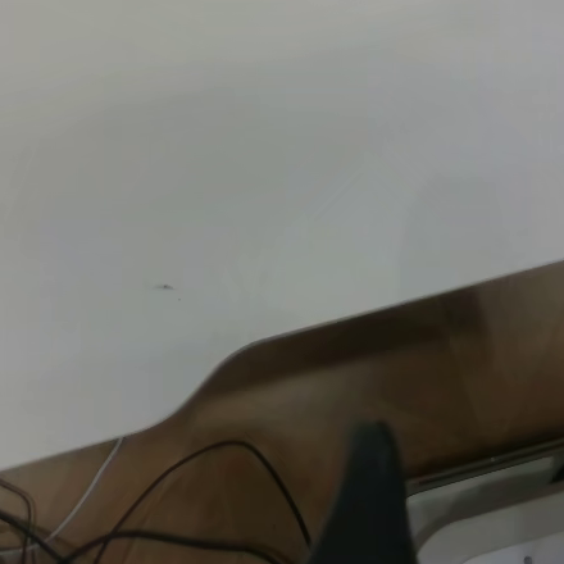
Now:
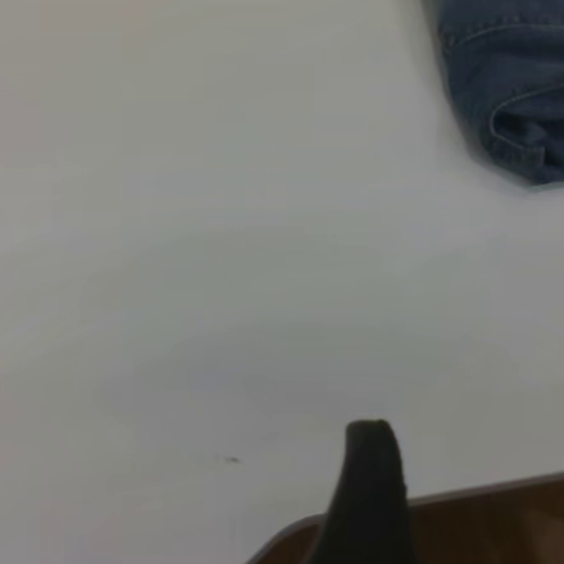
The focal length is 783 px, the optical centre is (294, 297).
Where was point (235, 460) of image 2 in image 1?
[166, 282]
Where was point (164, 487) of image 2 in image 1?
[87, 318]
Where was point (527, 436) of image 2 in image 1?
[493, 233]
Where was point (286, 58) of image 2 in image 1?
out of view
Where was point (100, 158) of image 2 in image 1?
out of view
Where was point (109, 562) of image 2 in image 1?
[33, 405]
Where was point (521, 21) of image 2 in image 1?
out of view
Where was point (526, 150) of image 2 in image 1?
out of view
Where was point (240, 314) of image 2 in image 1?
[156, 98]
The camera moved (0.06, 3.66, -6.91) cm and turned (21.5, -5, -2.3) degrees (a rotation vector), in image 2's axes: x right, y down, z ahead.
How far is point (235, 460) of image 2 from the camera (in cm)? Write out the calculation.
In image 1: (166, 282)
Lens distortion: small
Without the rotation = (166, 282) rotated by (-21.5, 5, 2.3) degrees = (225, 583)
Parallax in y = 583 - 460 = 123 px
Pixels from centre = 583 - 297 = 286 px
Depth = (focal length * move down - pixels from centre * move ahead) / parallax = (783 * 3.66 - 286 * (-6.91)) / 123 = (2865.78 - (-1976.26)) / 123 = 4842.04 / 123 = 39.4 cm
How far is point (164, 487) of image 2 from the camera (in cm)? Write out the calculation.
In image 1: (87, 318)
Lens distortion: small
Without the rotation = (87, 318) rotated by (-21.5, 5, 2.3) degrees = (138, 618)
Parallax in y = 618 - 487 = 131 px
Pixels from centre = 618 - 297 = 321 px
Depth = (focal length * move down - pixels from centre * move ahead) / parallax = (783 * 3.66 - 321 * (-6.91)) / 131 = (2865.78 - (-2218.11)) / 131 = 5083.89 / 131 = 38.8 cm
